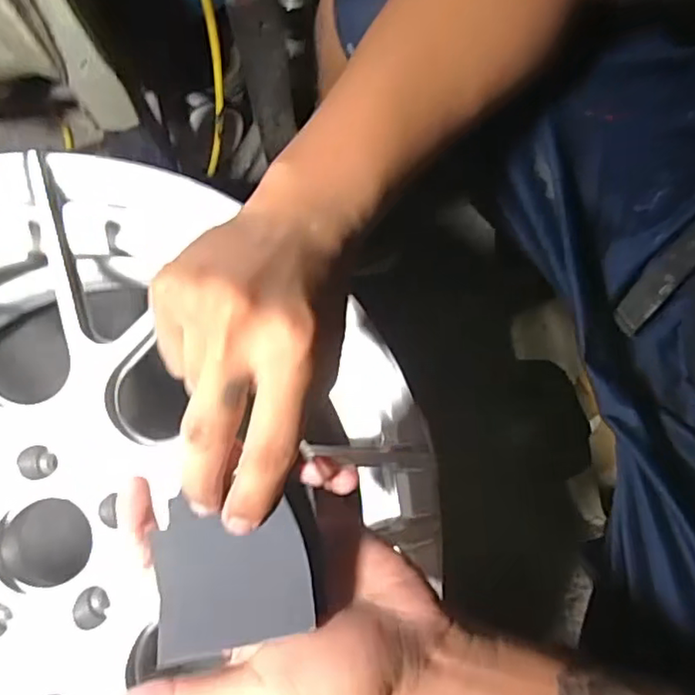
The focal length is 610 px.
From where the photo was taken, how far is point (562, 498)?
32.12 inches

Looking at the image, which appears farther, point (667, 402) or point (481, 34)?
point (667, 402)

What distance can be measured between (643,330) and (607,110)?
182 mm

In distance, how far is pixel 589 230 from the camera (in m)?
0.45

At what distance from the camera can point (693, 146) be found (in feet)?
1.40

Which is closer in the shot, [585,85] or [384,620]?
[384,620]

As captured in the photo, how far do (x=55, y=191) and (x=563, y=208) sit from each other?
359mm

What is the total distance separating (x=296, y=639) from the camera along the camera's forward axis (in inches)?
9.46

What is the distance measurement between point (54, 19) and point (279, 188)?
0.33 meters

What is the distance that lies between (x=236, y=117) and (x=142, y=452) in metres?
0.62

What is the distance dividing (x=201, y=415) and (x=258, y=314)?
46 millimetres

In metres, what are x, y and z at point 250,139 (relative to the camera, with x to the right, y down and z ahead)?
(-0.144, -0.311, 0.911)

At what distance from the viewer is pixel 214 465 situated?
9.72 inches

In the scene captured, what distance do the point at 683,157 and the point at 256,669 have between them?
42.2 cm

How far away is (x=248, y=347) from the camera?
0.23m

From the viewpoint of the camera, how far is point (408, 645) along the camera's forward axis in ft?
0.83

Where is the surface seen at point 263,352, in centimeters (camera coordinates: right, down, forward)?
(-3.2, 0.2, 23.1)

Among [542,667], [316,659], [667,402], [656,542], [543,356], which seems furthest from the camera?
[543,356]

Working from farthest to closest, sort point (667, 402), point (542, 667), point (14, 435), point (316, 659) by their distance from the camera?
point (667, 402)
point (14, 435)
point (542, 667)
point (316, 659)

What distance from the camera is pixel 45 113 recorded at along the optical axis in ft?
3.07

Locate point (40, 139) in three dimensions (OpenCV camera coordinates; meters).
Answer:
(-0.492, -0.334, 0.978)

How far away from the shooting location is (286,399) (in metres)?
0.23

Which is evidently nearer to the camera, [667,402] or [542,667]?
[542,667]
